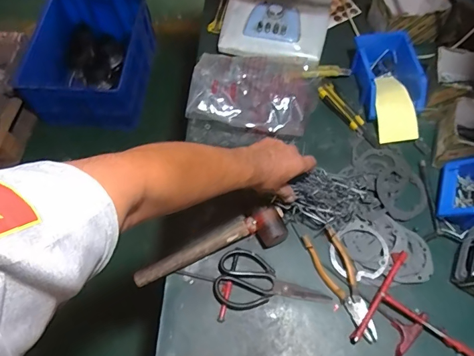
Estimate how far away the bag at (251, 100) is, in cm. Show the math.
Edge pixels: (190, 81), (315, 105)
Physical span parallel to the image plane ≈ 26.3 cm
Span in pixels = sqrt((315 - 190)^2 + (105 - 81)^2) = 127 px
Focal length ≈ 390 px
Distance from the camera = focal length * physical span / span in pixels = 390 * 26.3 / 127 = 80.8 cm
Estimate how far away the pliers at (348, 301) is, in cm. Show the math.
Edge pixels: (301, 236), (377, 340)
Physical span parallel to the image plane ≈ 21.9 cm
Span in pixels = sqrt((377 - 301)^2 + (340 - 236)^2) = 129 px
Distance from the camera = focal length * physical span / span in pixels = 390 * 21.9 / 129 = 66.2 cm
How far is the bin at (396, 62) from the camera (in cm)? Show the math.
Edge pixels: (374, 32), (374, 120)
Physical span parallel to the image plane ≈ 18.8 cm
Span in pixels = 120 - 32 = 88 px
Distance from the camera = focal length * physical span / span in pixels = 390 * 18.8 / 88 = 83.3 cm
